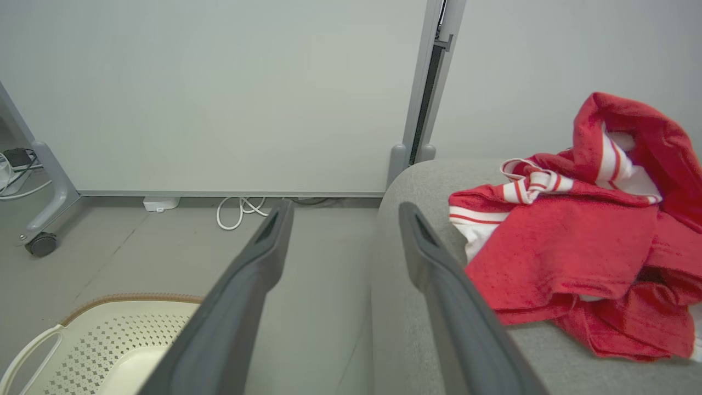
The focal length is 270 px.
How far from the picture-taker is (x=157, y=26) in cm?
51.8

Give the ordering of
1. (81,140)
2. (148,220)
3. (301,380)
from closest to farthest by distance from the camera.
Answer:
(301,380)
(81,140)
(148,220)

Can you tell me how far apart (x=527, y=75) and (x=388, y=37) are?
335 millimetres

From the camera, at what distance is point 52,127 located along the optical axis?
24.86 inches

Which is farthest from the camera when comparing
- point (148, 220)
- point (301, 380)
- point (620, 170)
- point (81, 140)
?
point (148, 220)

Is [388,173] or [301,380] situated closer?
[301,380]

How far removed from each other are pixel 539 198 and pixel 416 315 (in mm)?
156

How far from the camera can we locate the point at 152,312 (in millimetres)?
441

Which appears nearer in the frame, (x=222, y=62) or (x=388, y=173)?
(x=222, y=62)

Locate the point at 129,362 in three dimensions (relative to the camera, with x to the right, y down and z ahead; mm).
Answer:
(-403, 308, 470)

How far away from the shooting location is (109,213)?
31.20 inches

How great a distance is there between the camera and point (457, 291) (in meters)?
0.068

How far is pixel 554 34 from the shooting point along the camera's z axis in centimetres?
54.3

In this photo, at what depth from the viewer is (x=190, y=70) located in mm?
572

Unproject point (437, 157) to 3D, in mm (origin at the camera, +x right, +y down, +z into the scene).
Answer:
(247, -106, 739)

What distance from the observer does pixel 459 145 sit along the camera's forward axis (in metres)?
0.718

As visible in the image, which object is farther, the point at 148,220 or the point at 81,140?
the point at 148,220

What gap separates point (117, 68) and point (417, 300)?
29.42 inches

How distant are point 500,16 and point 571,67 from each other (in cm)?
22.0

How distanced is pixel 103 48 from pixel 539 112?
3.290 ft

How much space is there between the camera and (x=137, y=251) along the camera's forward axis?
688mm

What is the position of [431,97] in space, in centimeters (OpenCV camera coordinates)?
(19.7, -23.3, 63.6)

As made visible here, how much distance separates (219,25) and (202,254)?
0.537m
